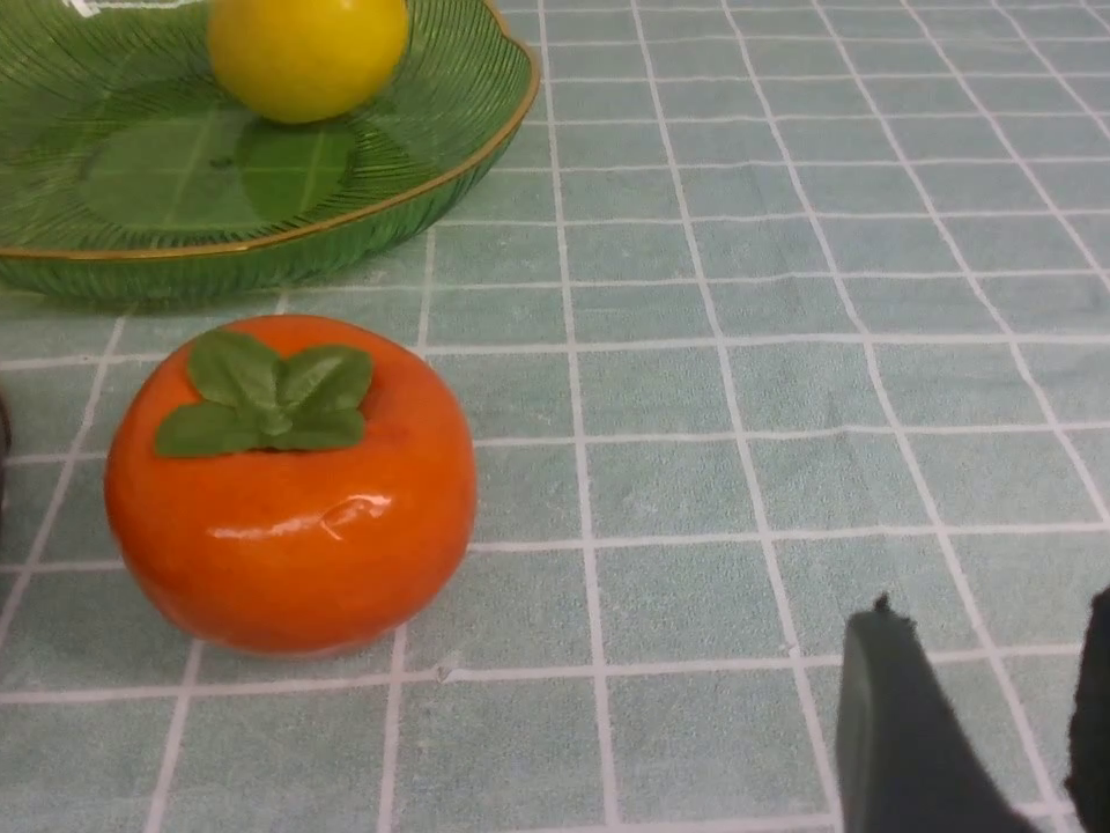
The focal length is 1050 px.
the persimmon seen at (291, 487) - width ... 0.079 metres
